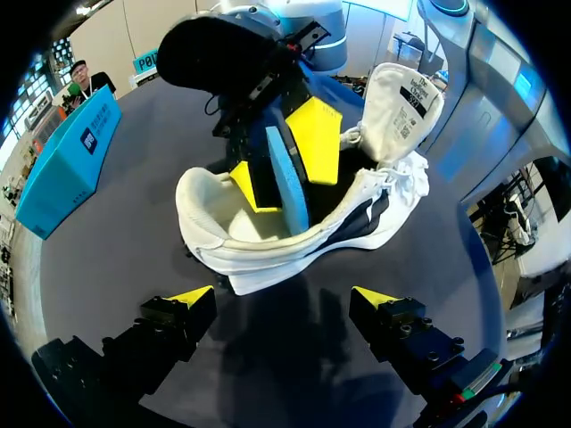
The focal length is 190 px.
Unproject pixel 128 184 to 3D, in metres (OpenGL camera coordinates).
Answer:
(-0.265, 0.059, -0.238)

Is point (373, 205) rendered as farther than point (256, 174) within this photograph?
Yes

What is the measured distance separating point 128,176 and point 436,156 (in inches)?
34.70

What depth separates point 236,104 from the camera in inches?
4.85

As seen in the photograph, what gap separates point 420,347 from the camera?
40mm

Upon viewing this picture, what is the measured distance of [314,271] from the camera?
189 millimetres

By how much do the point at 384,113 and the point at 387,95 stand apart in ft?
0.053

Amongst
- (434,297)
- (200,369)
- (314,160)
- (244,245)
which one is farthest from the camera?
(434,297)

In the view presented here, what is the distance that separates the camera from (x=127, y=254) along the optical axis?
18.6 centimetres

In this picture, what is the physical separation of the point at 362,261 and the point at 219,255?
155 mm

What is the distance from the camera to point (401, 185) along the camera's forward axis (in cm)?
16.0

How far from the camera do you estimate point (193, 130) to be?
0.294 m

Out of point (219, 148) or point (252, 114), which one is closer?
point (252, 114)

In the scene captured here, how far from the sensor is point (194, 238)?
0.334ft

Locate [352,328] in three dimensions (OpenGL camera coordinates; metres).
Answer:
(0.071, -0.113, -0.161)

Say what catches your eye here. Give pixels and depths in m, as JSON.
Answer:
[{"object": "blue insole", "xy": [287, 178], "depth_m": 0.097}]

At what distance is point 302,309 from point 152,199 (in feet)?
0.810

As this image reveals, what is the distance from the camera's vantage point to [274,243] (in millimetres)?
113
